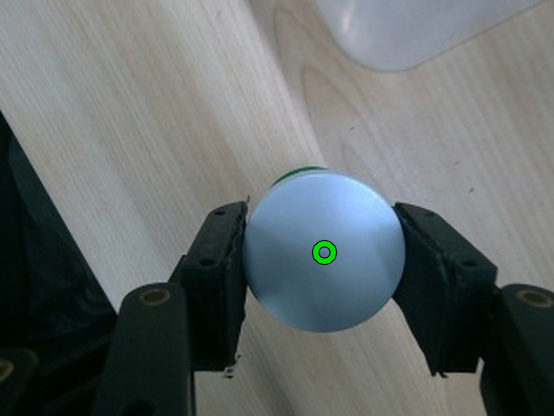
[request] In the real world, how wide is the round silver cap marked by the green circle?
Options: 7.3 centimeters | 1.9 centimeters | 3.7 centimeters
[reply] 3.7 centimeters
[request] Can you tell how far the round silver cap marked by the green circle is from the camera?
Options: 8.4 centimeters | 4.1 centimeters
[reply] 8.4 centimeters
